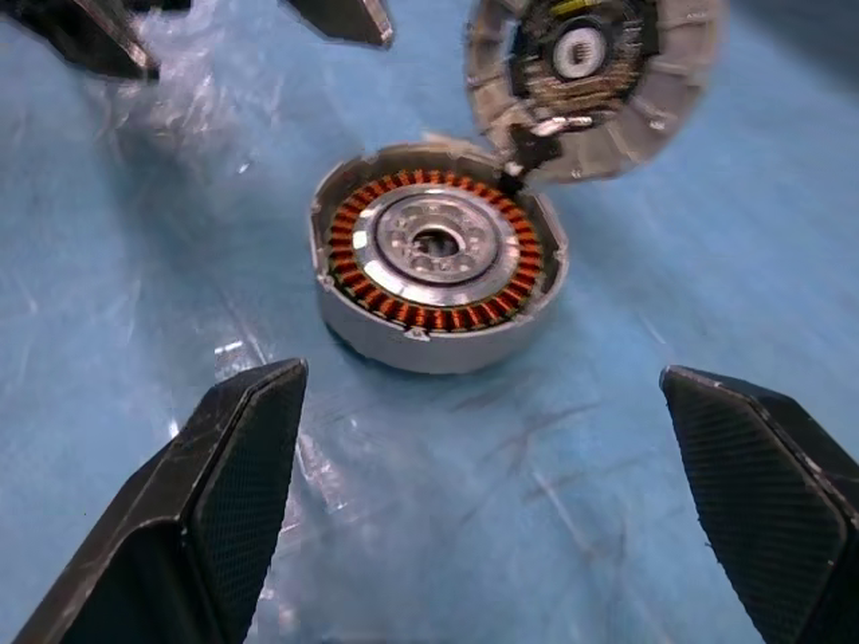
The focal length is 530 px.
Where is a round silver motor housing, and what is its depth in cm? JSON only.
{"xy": [407, 348], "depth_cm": 17.4}
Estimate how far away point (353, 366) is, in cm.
19.5
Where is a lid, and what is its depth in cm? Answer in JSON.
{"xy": [597, 79], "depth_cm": 16.9}
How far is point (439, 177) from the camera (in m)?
0.21
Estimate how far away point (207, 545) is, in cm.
6.2
